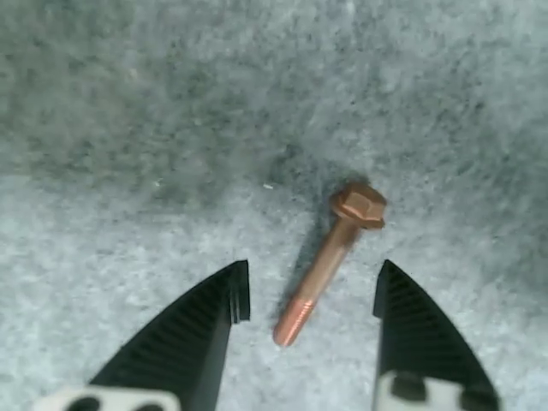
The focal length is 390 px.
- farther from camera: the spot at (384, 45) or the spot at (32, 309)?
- the spot at (32, 309)
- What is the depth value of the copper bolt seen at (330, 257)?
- 13.9 centimetres
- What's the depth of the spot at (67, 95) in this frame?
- 12.5 centimetres
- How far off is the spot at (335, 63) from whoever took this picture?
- 12.3 centimetres
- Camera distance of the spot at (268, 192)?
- 14.0 centimetres
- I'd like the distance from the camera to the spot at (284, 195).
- 14.1 centimetres
